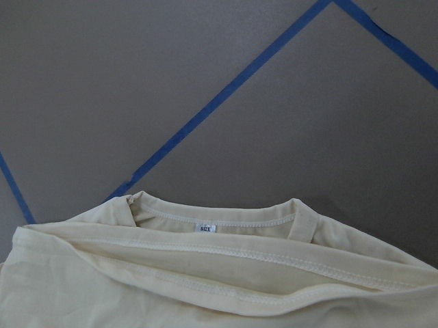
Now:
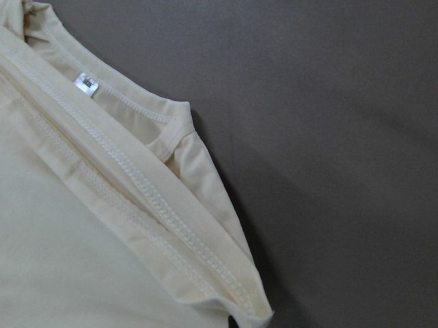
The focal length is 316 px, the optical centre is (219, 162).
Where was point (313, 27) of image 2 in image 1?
[379, 313]
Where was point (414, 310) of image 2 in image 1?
out of view
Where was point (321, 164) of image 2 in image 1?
out of view
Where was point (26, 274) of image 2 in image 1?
out of view
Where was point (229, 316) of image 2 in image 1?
out of view
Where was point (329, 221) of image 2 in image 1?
out of view
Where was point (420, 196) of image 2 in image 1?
out of view
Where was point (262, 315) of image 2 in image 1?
out of view
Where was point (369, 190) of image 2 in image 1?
out of view
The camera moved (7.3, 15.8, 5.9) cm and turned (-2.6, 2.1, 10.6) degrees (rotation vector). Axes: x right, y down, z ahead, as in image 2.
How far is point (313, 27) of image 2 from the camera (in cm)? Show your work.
Same point in image 1: (379, 313)
Lens distortion: small
Corrected for the turn = (379, 313) rotated by (2.6, -2.1, -10.6) degrees = (385, 264)
Shift in y = 264 - 27 = 237 px
Pixels from centre = 264 - 162 = 102 px
Depth = (focal length · move down - pixels from centre · move ahead) / shift = (316 · 15.8 - 102 · 5.9) / 237 = (4992.8 - 601.8) / 237 = 4391 / 237 = 18.5 cm
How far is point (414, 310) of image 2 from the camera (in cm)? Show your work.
Same point in image 1: out of view, so can't triangulate
Depth ≈ 16.3 cm
